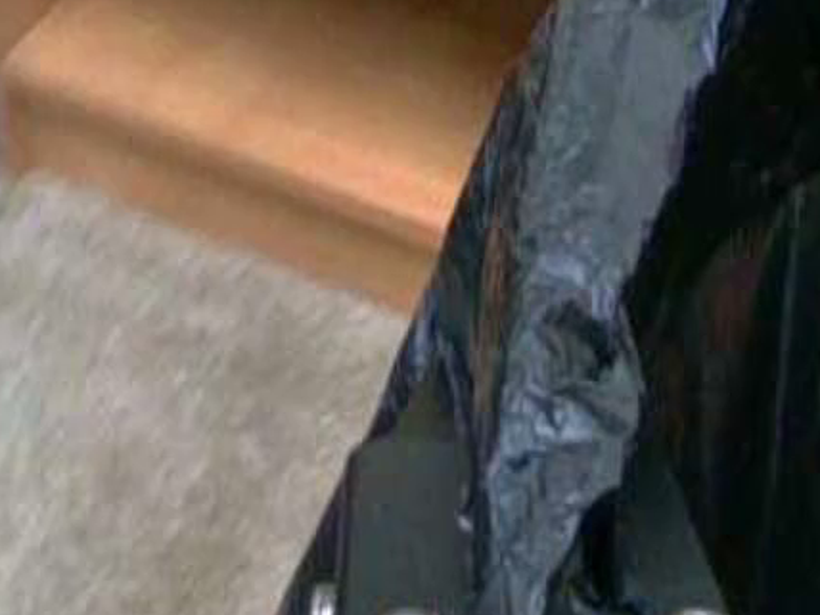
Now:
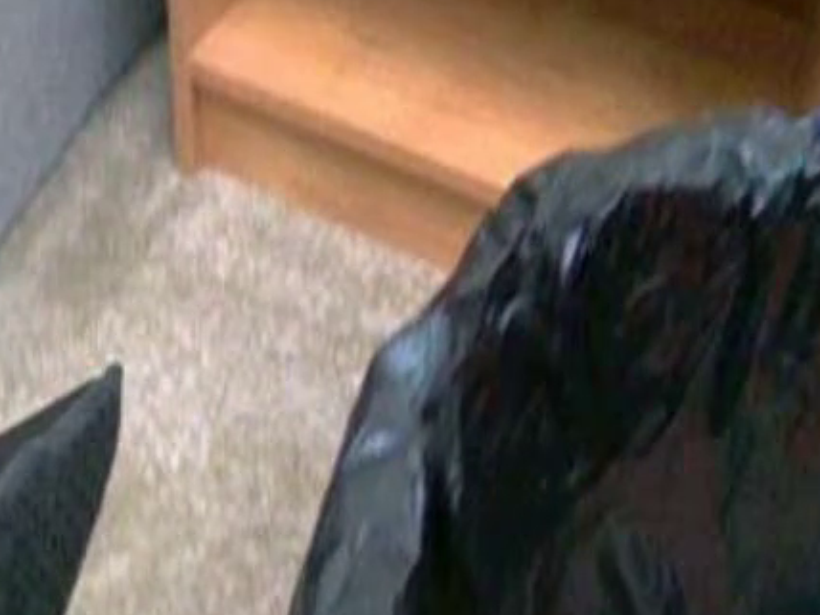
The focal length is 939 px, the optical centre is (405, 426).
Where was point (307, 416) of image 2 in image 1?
[129, 415]
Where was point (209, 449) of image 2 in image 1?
[28, 454]
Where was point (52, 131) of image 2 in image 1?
out of view
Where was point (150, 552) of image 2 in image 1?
out of view
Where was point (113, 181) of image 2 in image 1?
out of view
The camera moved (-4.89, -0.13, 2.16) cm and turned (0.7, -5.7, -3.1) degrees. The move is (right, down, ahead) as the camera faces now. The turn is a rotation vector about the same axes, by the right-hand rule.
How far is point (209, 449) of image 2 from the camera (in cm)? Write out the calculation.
Same point in image 1: (28, 454)
Lens distortion: small
With the camera's turn undone = (28, 454) rotated by (-0.7, 5.7, 3.1) degrees = (131, 447)
Parallax in x = 131 - 209 = -78 px
Pixels from centre = 131 - 405 = -274 px
Depth = (focal length * move right - pixels from centre * move ahead) / parallax = (939 * (-4.89) - (-274) * 2.16) / (-78) = (-4591.71 - (-591.84)) / (-78) = -3999.87 / (-78) = 51.3 cm
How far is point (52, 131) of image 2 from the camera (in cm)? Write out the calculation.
Same point in image 1: out of view, so can't triangulate
Estimated depth ~ 58.7 cm
